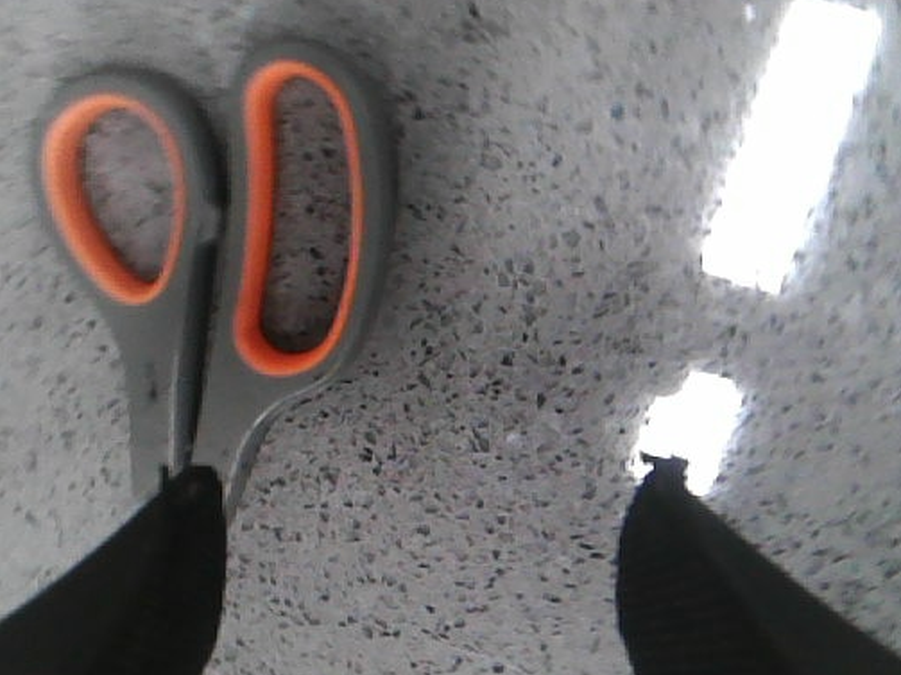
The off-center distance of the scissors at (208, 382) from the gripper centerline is 4.6 centimetres to the left.
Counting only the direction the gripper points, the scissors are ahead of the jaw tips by 7.5 centimetres.
